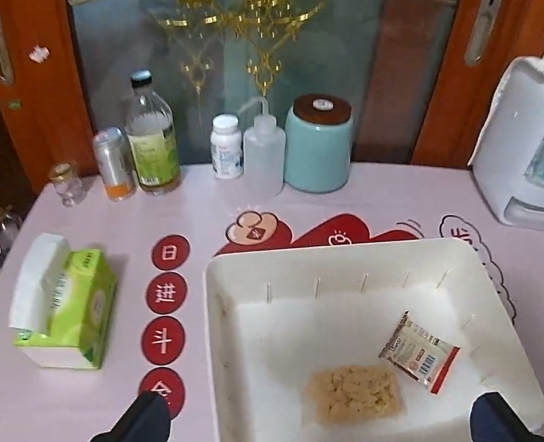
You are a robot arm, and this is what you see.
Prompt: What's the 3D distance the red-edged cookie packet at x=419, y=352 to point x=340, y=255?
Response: 144 millimetres

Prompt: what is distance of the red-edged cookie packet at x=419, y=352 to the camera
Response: 372 millimetres

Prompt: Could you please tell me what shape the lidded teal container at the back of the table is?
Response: It is roughly cylindrical, with a round lid.

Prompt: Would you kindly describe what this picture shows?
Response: A pink table holds a white bin with a small wrapped packet and a tan, crumbly-looking block inside, with a green tissue box, bottles, a can and a jar around it, and dark gripper tips at the bottom edge.

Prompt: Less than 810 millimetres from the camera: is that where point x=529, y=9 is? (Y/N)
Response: Y

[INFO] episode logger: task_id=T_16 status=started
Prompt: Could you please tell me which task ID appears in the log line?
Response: The task ID in the log line is T_16.

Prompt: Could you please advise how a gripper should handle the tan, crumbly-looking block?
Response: Gently, by its sides, without squeezing hard.

